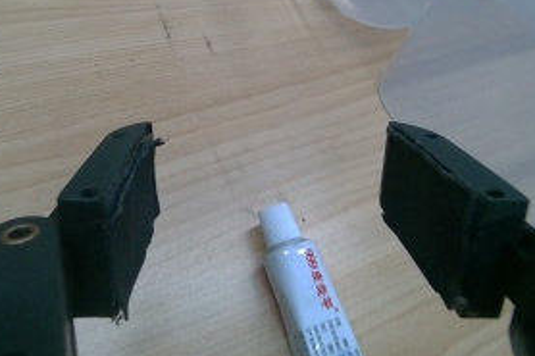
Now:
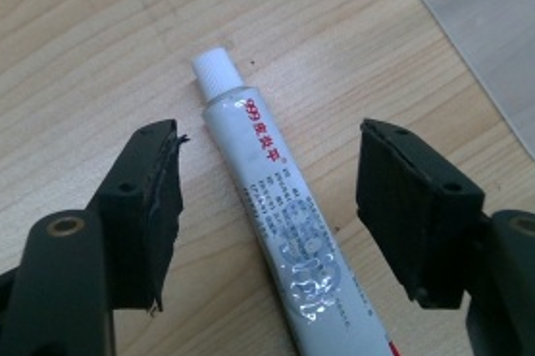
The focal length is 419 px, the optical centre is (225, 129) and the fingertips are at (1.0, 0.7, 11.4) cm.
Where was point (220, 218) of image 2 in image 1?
out of view
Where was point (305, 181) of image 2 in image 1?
[353, 333]
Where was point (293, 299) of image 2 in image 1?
out of view
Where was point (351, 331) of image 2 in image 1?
out of view
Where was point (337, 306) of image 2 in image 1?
out of view
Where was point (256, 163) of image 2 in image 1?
[311, 308]
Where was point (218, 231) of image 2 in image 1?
out of view
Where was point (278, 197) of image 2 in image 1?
[329, 344]
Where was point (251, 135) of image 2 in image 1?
[308, 281]
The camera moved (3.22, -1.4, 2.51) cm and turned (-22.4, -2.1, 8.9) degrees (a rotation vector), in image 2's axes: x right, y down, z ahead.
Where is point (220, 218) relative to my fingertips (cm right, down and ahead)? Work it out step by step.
Match in image 1: out of view, so can't triangulate
Estimated depth ~ 15.0 cm
Right of the camera = (x - centre x) * depth / focal length = (220 - 225) * 15.0 / 419 = -0.2 cm
Down from the camera = (y - centre y) * depth / focal length = (218 - 129) * 15.0 / 419 = 3.2 cm
Offset = (right, down, depth) - fingertips = (-0.2, 3.2, 15.0) - (1.0, 0.7, 11.4) = (-1.2, 2.5, 3.6) cm
Between the fingers? no
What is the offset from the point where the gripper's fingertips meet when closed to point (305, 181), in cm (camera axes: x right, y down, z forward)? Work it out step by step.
Match in image 1: (353, 333)
Lens distortion: small
Without the rotation = (353, 333) rotated by (22.4, 2.1, -8.9) degrees = (373, 136)
Shift in x = 373 - 305 = 68 px
Pixels from centre = 373 - 225 = 148 px
Depth = (focal length * move right - pixels from centre * move ahead) / shift = (419 * 3.22 - 148 * 2.51) / 68 = (1349.18 - 371.48) / 68 = 977.7 / 68 = 14.4 cm
Right of the camera = (x - centre x) * depth / focal length = (305 - 225) * 14.4 / 419 = 2.7 cm
Down from the camera = (y - centre y) * depth / focal length = (181 - 129) * 14.4 / 419 = 1.8 cm
Offset = (right, down, depth) - fingertips = (2.7, 1.8, 14.4) - (1.0, 0.7, 11.4) = (1.7, 1.1, 3.0) cm
Between the fingers? no
